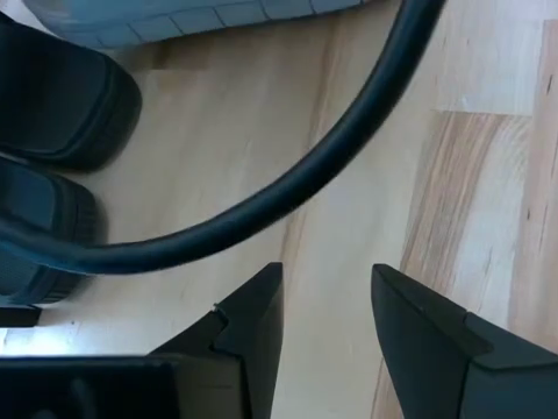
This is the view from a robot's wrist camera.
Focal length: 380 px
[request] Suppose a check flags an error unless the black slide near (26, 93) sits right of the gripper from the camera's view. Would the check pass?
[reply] No.
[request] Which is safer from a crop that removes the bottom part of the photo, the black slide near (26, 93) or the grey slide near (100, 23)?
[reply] The grey slide.
